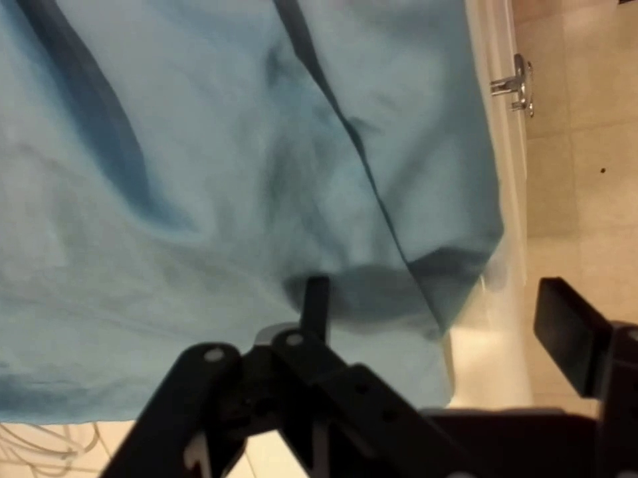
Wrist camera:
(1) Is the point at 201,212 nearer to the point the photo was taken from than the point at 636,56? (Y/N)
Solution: Y
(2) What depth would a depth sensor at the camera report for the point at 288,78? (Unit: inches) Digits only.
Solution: 5.7
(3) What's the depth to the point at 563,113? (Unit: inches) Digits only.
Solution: 39.0
